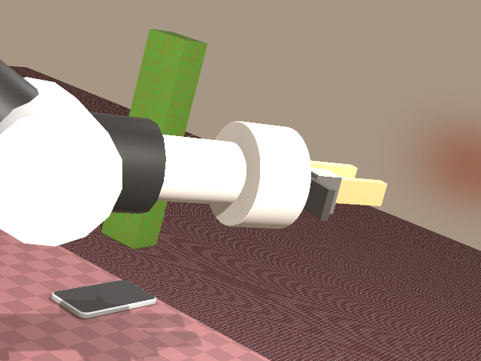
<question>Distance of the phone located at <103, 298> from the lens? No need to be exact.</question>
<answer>1.14 m</answer>
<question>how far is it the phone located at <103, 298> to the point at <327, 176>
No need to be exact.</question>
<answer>0.62 m</answer>
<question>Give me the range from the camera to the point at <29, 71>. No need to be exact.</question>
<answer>7.04 m</answer>
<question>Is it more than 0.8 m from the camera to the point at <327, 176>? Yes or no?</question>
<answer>No</answer>
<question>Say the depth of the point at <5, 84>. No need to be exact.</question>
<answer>0.48 m</answer>
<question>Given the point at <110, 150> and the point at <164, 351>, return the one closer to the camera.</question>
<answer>The point at <110, 150></answer>
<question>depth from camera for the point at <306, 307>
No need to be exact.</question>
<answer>3.42 m</answer>
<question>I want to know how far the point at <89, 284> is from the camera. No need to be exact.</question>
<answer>1.19 m</answer>
